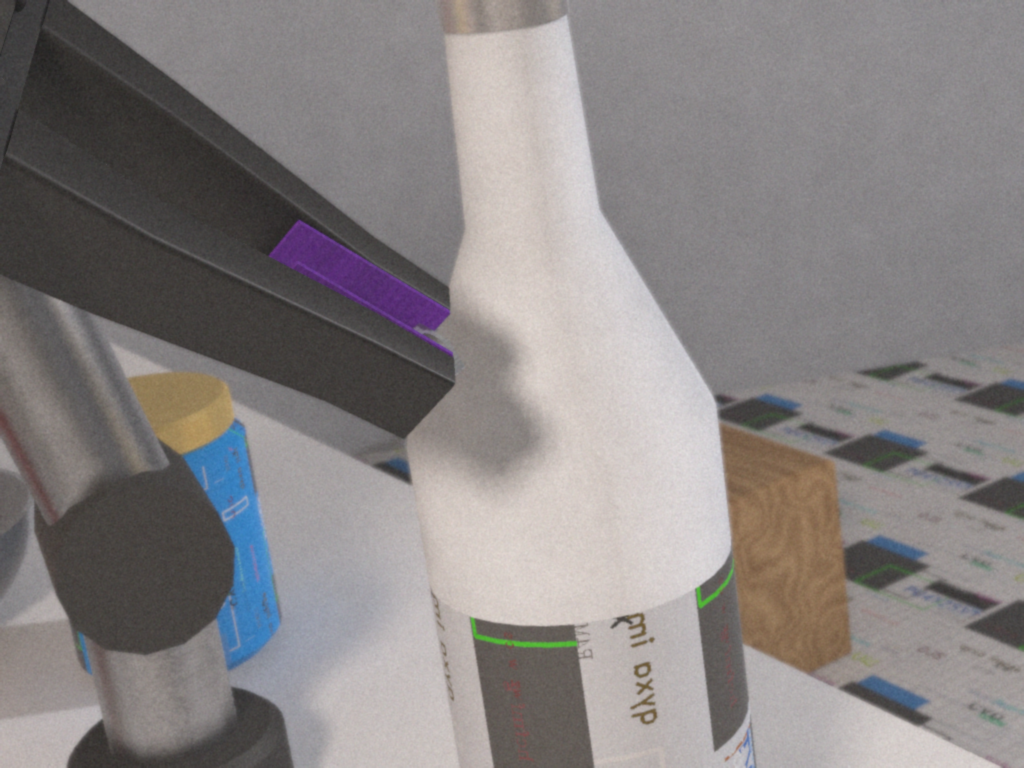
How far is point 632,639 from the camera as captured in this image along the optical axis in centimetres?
44.2

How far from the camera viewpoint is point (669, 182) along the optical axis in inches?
128.63

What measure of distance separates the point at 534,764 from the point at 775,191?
2905 mm

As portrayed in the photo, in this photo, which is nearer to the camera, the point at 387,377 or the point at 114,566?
the point at 387,377

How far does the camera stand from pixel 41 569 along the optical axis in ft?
3.001

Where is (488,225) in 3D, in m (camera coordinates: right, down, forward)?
(-0.005, -0.036, 0.435)

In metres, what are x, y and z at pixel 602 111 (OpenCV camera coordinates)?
(0.153, -0.461, 3.216)

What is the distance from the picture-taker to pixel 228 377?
3285mm

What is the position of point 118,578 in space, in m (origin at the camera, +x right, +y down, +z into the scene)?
(-0.126, 0.062, 0.608)

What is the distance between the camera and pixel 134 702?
635 mm

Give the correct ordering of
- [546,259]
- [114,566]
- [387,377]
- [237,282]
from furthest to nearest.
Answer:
[114,566]
[546,259]
[387,377]
[237,282]

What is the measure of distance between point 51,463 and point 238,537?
0.572 feet

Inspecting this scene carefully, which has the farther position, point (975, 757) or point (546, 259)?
point (975, 757)

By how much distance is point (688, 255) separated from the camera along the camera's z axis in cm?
331.1

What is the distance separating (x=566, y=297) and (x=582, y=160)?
0.032 meters

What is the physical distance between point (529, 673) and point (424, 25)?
277.6 centimetres

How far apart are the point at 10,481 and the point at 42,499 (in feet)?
0.938

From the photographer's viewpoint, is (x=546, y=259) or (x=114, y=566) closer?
(x=546, y=259)

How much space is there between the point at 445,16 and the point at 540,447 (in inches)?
3.89

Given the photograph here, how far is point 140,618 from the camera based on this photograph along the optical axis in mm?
614

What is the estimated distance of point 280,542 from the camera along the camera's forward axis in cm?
90.5

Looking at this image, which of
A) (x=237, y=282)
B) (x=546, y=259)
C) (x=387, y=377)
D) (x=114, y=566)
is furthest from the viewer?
(x=114, y=566)

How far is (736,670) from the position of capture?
468 millimetres
